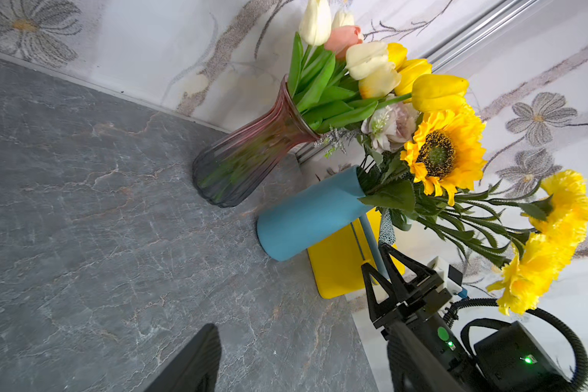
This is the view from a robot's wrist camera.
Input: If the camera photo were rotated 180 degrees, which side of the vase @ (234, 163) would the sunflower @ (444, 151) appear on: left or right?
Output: left
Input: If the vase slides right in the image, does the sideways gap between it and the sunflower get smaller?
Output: yes
